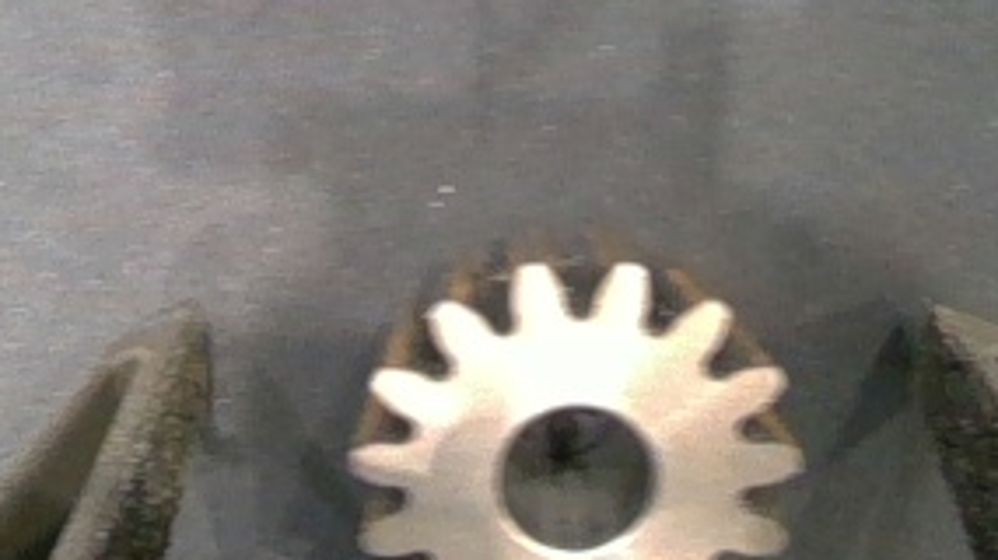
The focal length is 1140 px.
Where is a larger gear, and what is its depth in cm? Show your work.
Pixel: (597, 365)
Endpoints: (390, 489), (762, 441)
Span in pixels = sqrt((762 - 390)^2 + (489 - 441)^2) = 375 px
Actual span: about 3.5 cm
Distance = focal length * actual span / span in pixels = 1140 * 3.5 / 375 = 10.6 cm
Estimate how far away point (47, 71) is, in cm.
12.0
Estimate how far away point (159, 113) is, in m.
0.121
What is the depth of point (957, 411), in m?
0.110
